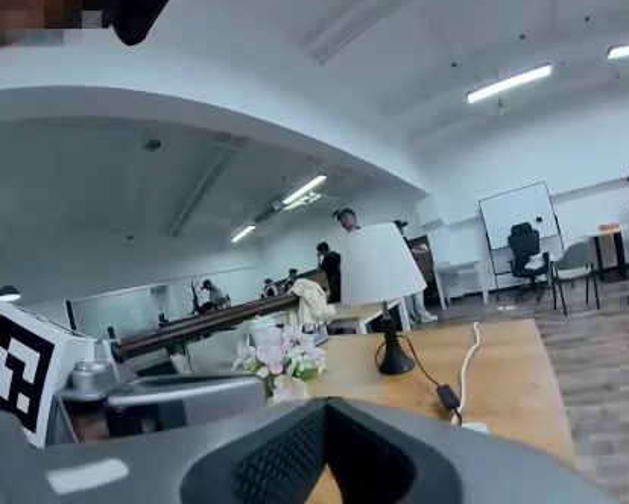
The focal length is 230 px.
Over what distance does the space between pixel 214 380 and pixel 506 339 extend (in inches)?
26.33

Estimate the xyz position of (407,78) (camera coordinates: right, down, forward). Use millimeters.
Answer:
(1219, -2415, 2682)

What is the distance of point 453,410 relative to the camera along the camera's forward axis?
26.7 cm

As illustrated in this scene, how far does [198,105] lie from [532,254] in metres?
4.31

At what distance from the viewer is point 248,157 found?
142.69 inches

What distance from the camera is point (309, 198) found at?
15.398 ft

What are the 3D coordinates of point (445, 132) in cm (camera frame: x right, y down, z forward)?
(232.6, -223.2, 365.6)

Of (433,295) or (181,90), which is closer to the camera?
(181,90)

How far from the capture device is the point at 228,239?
20.166 feet

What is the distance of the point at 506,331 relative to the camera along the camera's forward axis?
19.74 inches

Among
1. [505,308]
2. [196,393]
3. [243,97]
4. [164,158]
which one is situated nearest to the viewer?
[196,393]

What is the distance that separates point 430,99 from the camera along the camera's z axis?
2888 millimetres

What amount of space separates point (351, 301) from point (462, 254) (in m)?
4.05

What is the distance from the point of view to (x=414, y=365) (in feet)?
1.64

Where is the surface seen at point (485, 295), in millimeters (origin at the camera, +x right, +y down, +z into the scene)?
(2777, 634, 3136)

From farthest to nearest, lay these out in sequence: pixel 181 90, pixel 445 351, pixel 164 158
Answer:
pixel 164 158, pixel 181 90, pixel 445 351

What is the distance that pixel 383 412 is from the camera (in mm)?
82

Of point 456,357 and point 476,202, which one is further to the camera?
point 476,202

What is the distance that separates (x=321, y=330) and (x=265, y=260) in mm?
4909

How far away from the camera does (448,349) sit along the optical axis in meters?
0.53

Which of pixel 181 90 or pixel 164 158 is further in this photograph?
pixel 164 158

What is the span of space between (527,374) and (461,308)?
3559 millimetres

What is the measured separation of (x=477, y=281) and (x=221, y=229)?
6.09 metres
